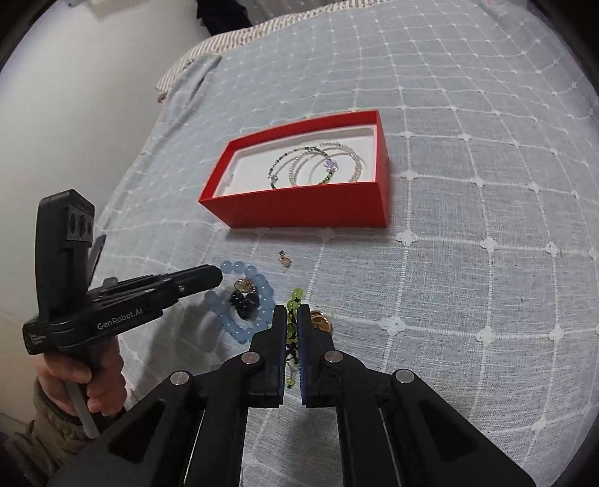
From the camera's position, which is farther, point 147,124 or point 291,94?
point 147,124

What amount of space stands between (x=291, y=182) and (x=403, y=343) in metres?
0.16

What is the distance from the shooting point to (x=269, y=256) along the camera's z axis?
223 millimetres

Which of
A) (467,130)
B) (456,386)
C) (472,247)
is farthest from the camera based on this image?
(467,130)

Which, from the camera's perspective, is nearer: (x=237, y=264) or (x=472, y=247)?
(x=472, y=247)

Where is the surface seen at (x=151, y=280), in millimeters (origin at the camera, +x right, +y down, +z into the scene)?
(-127, 24, 175)

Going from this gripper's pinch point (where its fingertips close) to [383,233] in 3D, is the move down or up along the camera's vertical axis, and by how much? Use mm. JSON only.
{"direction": "up", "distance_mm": 53}

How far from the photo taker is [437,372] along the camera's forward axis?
114mm

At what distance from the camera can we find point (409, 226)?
172mm

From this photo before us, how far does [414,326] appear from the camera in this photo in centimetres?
13.6

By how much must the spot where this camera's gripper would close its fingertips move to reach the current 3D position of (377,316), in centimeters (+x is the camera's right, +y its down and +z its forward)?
(5.9, 0.8, 2.3)

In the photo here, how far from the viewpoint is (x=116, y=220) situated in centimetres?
53.2

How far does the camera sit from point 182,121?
2.154 feet

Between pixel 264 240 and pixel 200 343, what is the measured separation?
126 millimetres

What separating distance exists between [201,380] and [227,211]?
19.1 centimetres

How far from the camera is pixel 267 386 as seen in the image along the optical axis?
0.07 metres

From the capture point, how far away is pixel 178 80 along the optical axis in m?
0.70

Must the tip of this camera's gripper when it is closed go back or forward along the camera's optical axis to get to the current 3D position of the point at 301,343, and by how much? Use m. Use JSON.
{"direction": "back", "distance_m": 0.041}

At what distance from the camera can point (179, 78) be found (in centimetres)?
69.7

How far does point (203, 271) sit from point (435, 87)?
41.9 cm

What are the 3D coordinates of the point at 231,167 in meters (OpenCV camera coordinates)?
(-0.074, -0.103, 0.254)

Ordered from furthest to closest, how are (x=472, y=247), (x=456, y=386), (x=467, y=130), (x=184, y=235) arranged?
(x=184, y=235) > (x=467, y=130) > (x=472, y=247) > (x=456, y=386)

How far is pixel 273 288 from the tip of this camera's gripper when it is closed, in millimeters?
77

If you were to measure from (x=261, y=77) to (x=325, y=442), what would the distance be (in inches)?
33.34

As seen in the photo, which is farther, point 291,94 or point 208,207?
point 291,94

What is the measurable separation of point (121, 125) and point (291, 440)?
6.208ft

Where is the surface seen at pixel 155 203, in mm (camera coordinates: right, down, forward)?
(-296, -107, 420)
